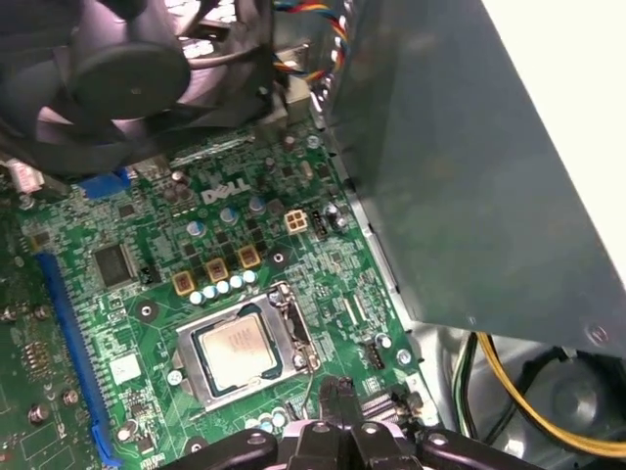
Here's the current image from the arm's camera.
Q: Please tell me the depth of the black fan located at (108, 69) as seen from the camera. I need it in centimetres.
A: Somewhere near 11.0 centimetres.
Q: depth from camera for the CPU socket located at (294, 323)
I need it in centimetres.
A: Approximately 21.0 centimetres.
Q: Report the point-to-point distance between the black fan located at (108, 69) and the CPU socket located at (294, 323). I need it in centimetres.
A: I get 14.6 centimetres.
Q: Who's farther from the camera here, the point at (292, 89) or the point at (466, 260)?
A: That would be the point at (292, 89).
Q: Distance of the point at (535, 71) from the lens (centimetres)?
A: The point at (535, 71) sits about 8.6 centimetres away.
